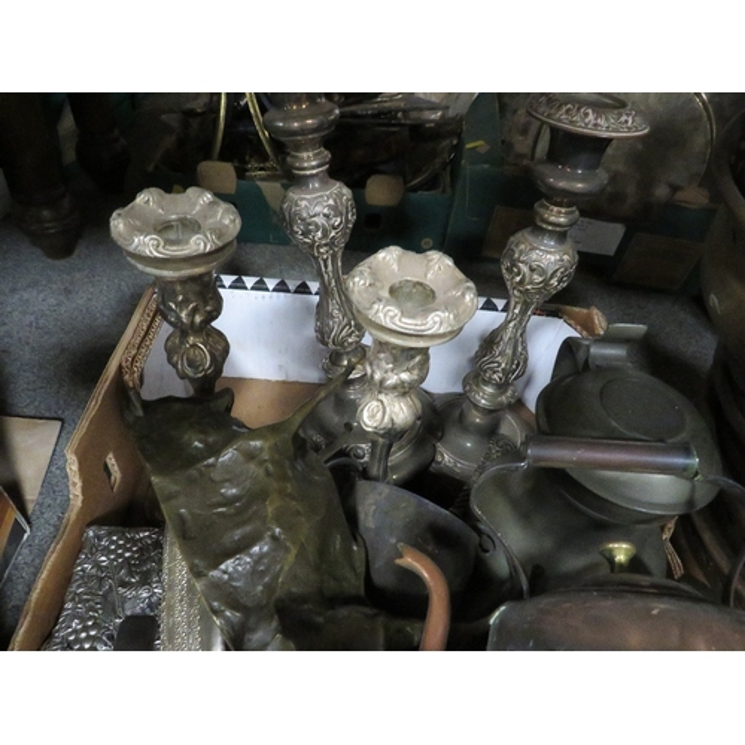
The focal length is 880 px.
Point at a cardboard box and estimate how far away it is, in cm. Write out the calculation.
Pixel: (125, 470)
Opposite edges: (14, 635), (590, 309)
Size in the image = √((590 - 14)² + (635 - 309)²) = 662 px
Physical size ≈ 50.2 cm
Distance from the camera = focal length · physical size / size in the image = 880 · 50.2 / 662 = 66.7 cm
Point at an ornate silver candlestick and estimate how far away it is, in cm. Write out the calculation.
Pixel: (534, 270)
Opposite edges: (459, 479), (599, 94)
Size in the image = √((599 - 459)² + (479 - 94)²) = 410 px
Physical size ≈ 27.7 cm
Distance from the camera = focal length · physical size / size in the image = 880 · 27.7 / 410 = 59.5 cm
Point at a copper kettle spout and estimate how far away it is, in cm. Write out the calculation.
Pixel: (435, 598)
Opposite edges: (410, 546), (443, 650)
Size in the image = √((443 - 410)² + (650 - 546)²) = 109 px
Physical size ≈ 5.9 cm
Distance from the camera = focal length · physical size / size in the image = 880 · 5.9 / 109 = 47.6 cm
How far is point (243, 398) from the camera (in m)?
0.86
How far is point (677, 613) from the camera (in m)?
0.45
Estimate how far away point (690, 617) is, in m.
0.44
